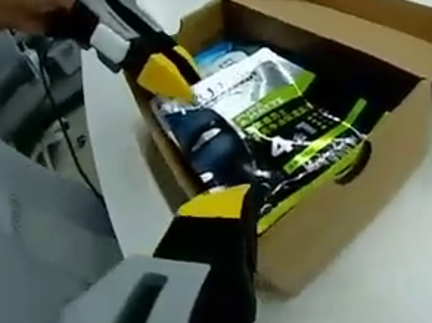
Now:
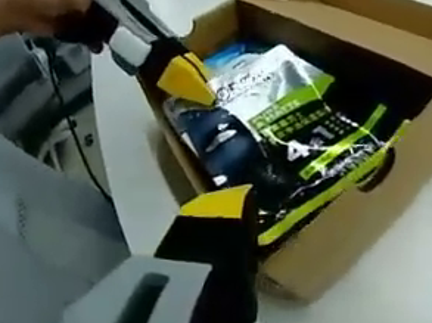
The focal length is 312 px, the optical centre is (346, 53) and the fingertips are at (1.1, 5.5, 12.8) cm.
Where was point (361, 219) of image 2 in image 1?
[341, 211]
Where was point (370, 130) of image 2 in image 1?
[352, 124]
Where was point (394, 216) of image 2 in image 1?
[375, 210]
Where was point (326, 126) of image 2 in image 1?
[309, 121]
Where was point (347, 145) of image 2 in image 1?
[329, 139]
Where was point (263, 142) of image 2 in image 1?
[247, 139]
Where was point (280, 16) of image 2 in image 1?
[264, 15]
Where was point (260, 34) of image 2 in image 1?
[245, 33]
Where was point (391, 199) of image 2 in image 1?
[371, 193]
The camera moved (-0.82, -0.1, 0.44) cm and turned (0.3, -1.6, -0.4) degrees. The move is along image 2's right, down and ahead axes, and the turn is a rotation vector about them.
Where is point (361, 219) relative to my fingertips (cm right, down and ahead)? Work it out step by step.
In image 1: (341, 211)
Lens distortion: too large to triangulate
Estimated depth ≈ 15.4 cm
Right of the camera ≈ 0.8 cm
Down from the camera ≈ 9.1 cm
From the fingertips = (right, down, depth) − fingertips = (0.8, 9.1, 15.4) − (1.1, 5.5, 12.8) = (-0.3, 3.6, 2.6) cm
Would closing now pinch that exact spot? no
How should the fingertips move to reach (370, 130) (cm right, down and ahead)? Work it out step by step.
In image 1: (352, 124)
Lens distortion: too large to triangulate
Estimated depth ≈ 19.4 cm
Right of the camera = (x − centre x) × depth ÷ focal length = (370 − 346) × 19.4 ÷ 312 = 1.5 cm
Down from the camera = (y − centre y) × depth ÷ focal length = (130 − 53) × 19.4 ÷ 312 = 4.8 cm
From the fingertips = (right, down, depth) − fingertips = (1.5, 4.8, 19.4) − (1.1, 5.5, 12.8) = (0.4, -0.7, 6.6) cm
Would closing now pinch that exact spot? no
